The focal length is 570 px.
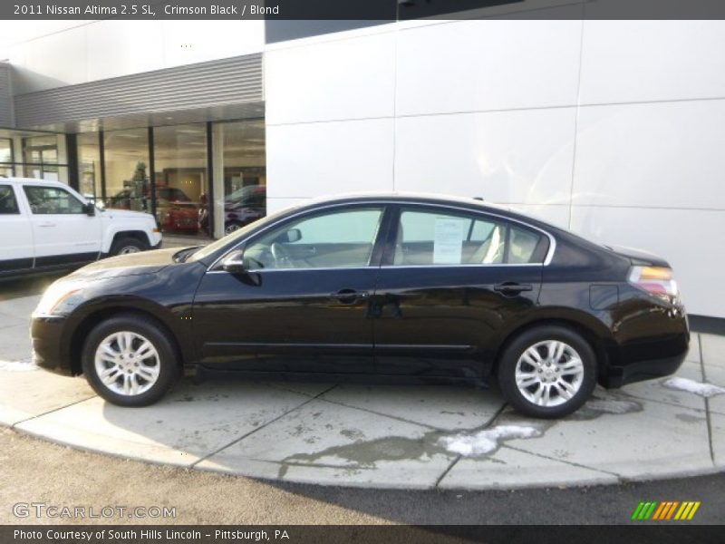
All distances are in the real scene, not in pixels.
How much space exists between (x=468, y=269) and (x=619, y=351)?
1205mm

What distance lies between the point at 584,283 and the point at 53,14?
15.2 m

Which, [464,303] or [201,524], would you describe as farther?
[464,303]

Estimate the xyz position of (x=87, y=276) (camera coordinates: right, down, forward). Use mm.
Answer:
(-2102, 38, 4340)

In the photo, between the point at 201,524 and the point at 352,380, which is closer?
the point at 201,524

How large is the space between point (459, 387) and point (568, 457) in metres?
0.97

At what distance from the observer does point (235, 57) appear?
10672 millimetres

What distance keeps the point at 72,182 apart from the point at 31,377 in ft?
47.9

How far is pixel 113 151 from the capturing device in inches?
673

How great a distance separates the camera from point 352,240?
171 inches

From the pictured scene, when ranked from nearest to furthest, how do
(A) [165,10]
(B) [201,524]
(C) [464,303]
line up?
1. (B) [201,524]
2. (C) [464,303]
3. (A) [165,10]

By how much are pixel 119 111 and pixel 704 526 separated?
13.3m

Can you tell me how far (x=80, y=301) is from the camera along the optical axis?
4.17 metres

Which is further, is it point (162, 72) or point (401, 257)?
point (162, 72)

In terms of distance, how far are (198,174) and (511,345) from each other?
12233 millimetres

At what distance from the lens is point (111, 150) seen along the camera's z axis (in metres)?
17.2

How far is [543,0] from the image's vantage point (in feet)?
23.7

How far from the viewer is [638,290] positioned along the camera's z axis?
399 centimetres

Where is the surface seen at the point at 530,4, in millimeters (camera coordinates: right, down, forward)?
(2166, -3438, 7316)

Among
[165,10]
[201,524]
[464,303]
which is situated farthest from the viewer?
[165,10]

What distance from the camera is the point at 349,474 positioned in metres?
3.42

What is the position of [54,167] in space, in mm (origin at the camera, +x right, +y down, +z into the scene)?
(-9683, -3294, 17875)

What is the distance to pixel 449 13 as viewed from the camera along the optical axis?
793 cm
